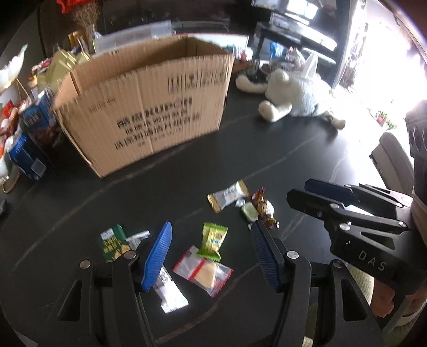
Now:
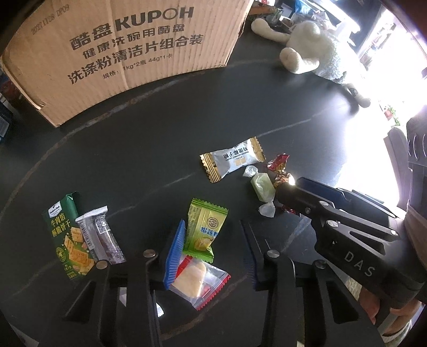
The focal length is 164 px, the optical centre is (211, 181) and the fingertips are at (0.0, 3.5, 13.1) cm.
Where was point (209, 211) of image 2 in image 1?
[215, 229]
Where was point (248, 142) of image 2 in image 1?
[237, 184]
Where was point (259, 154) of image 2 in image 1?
[245, 191]
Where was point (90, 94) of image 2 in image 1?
[127, 157]
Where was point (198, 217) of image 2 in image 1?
[208, 233]
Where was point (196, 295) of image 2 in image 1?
[211, 285]
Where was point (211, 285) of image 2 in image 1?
[221, 278]
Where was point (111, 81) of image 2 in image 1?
[142, 148]
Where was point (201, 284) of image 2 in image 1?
[214, 277]
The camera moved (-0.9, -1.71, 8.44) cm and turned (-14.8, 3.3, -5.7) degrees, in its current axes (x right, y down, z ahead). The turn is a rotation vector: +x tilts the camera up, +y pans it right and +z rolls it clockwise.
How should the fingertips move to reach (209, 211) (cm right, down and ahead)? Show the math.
Match in image 1: (215, 229)
Lens distortion: small
Without the rotation = (215, 229) rotated by (14.8, -3.3, 5.7) degrees = (203, 185)
Disparity in y = 185 - 211 = -26 px
Pixels from centre = 185 - 181 = 4 px
Depth = (focal length · move down - pixels from centre · move ahead) / disparity = (164 · (-1.71) - 4 · 8.44) / (-26) = (-280.44 - 33.76) / (-26) = -314.2 / (-26) = 12.1 cm
Right of the camera = (x - centre x) · depth / focal length = (209 - 211) · 12.1 / 164 = -0.1 cm
Down from the camera = (y - centre y) · depth / focal length = (211 - 181) · 12.1 / 164 = 2.2 cm
From the fingertips = (right, down, depth) - fingertips = (-0.1, 2.2, 12.1) - (0.0, 3.5, 13.1) = (-0.1, -1.3, -1.0) cm
Between the fingers? maybe
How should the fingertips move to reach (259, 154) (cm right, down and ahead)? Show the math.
Match in image 1: (245, 191)
Lens distortion: too large to triangulate
Depth by eye ≈ 15.2 cm
Right of the camera ≈ 4.6 cm
Down from the camera ≈ -2.6 cm
From the fingertips = (right, down, depth) - fingertips = (4.6, -2.6, 15.2) - (0.0, 3.5, 13.1) = (4.6, -6.1, 2.1) cm
Between the fingers? no
